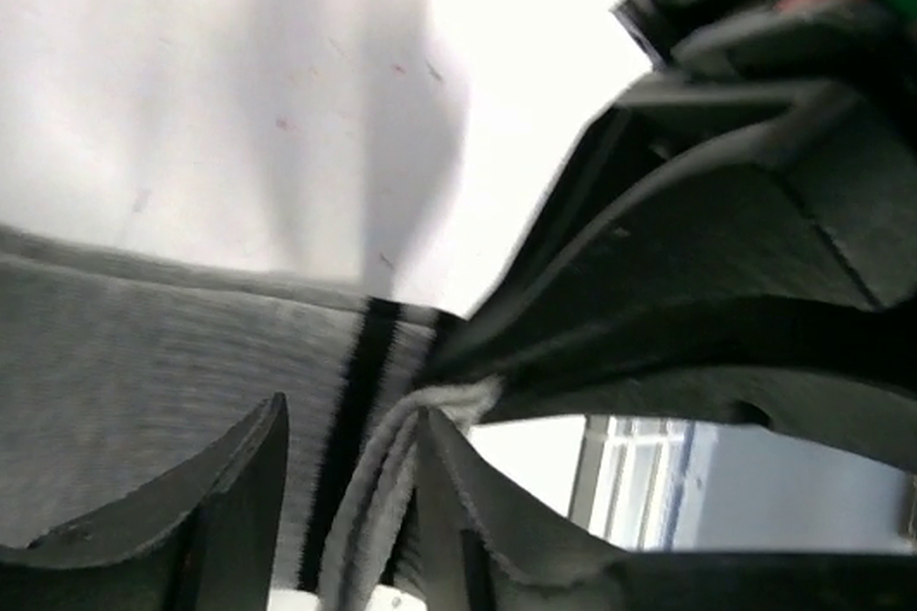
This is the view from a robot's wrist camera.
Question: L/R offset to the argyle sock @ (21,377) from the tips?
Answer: left: 6.7 cm

